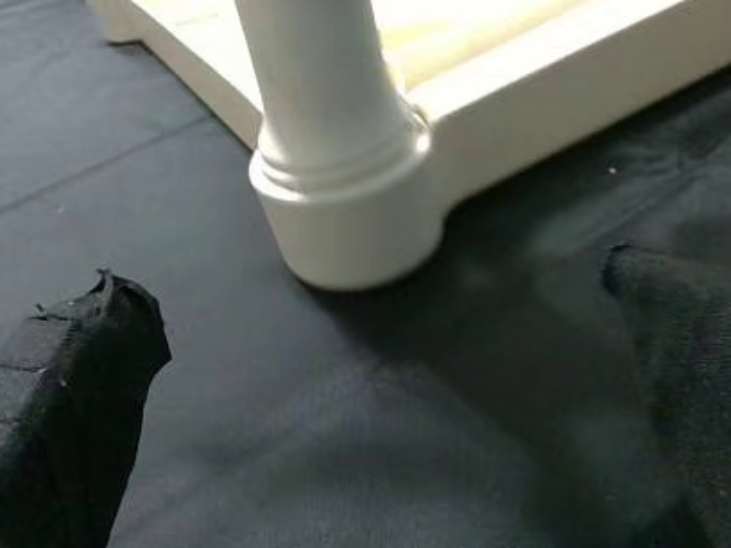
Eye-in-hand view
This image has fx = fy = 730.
Tell me the distance from the viewpoint to point (x=31, y=264). (Unit: inches)
Answer: 10.5 inches
What's the straight distance from point (x=31, y=264) over to point (x=477, y=498)? (Unit: inches)
Answer: 7.4 inches
Find which of point (x=178, y=171) and point (x=45, y=477) lies farther from the camera.
Answer: Point (x=178, y=171)
